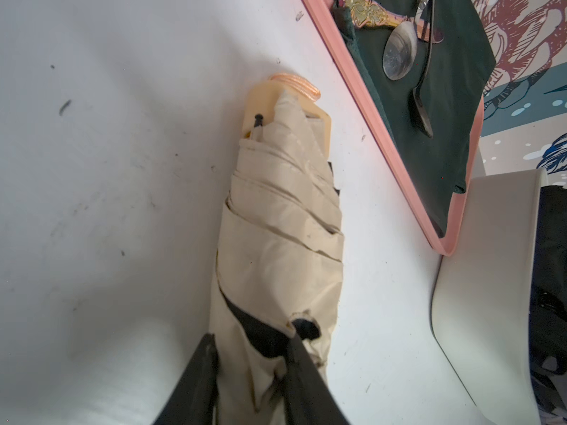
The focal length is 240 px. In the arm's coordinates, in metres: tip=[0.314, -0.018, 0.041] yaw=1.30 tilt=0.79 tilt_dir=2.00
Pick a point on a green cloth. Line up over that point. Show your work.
Green cloth: pixel (439, 146)
Where the gripper would land: (214, 315)
Gap right in the image ≈ 0.277 m
Gap up in the image ≈ 0.115 m
Image right, in the arm's axes = (cos(yaw), sin(yaw)) = (cos(1.30), sin(1.30)) = (0.267, 0.964)
Image up, in the arm's axes = (-sin(yaw), cos(yaw)) = (-0.964, 0.267)
Move = gap right * image right + gap up * image up = 0.277 * (0.267, 0.964) + 0.115 * (-0.964, 0.267) = (-0.037, 0.298) m
New position = tip + move = (0.314, -0.018) + (-0.037, 0.298) = (0.277, 0.280) m
Distance to move = sqrt((-0.037)^2 + 0.298^2) = 0.300 m
Lined up already (within 0.02 m)? 0.300 >= 0.02, so no
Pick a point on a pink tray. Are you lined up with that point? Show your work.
Pink tray: pixel (375, 119)
Where the gripper would land: (214, 315)
Gap right in the image ≈ 0.132 m
Gap up in the image ≈ 0.115 m
Image right, in the arm's axes = (cos(yaw), sin(yaw)) = (cos(1.30), sin(1.30)) = (0.267, 0.964)
Image up, in the arm's axes = (-sin(yaw), cos(yaw)) = (-0.964, 0.267)
Move = gap right * image right + gap up * image up = 0.132 * (0.267, 0.964) + 0.115 * (-0.964, 0.267) = (-0.076, 0.158) m
New position = tip + move = (0.314, -0.018) + (-0.076, 0.158) = (0.238, 0.140) m
Distance to move = sqrt((-0.076)^2 + 0.158^2) = 0.175 m
Lined up (within 0.02 m)? 0.175 >= 0.02, so no
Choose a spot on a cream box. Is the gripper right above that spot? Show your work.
Cream box: pixel (475, 293)
Where the gripper would land: (214, 315)
Gap right in the image ≈ 0.294 m
Gap up in the image ≈ -0.038 m (measured in the arm's xy plane; from this camera angle, the point appears above the landing spot)
Image right, in the arm's axes = (cos(yaw), sin(yaw)) = (cos(1.30), sin(1.30)) = (0.267, 0.964)
Image up, in the arm's axes = (-sin(yaw), cos(yaw)) = (-0.964, 0.267)
Move = gap right * image right + gap up * image up = 0.294 * (0.267, 0.964) + (-0.038) * (-0.964, 0.267) = (0.115, 0.273) m
New position = tip + move = (0.314, -0.018) + (0.115, 0.273) = (0.429, 0.255) m
Distance to move = sqrt(0.115^2 + 0.273^2) = 0.296 m
Lined up (within 0.02 m)? 0.296 >= 0.02, so no
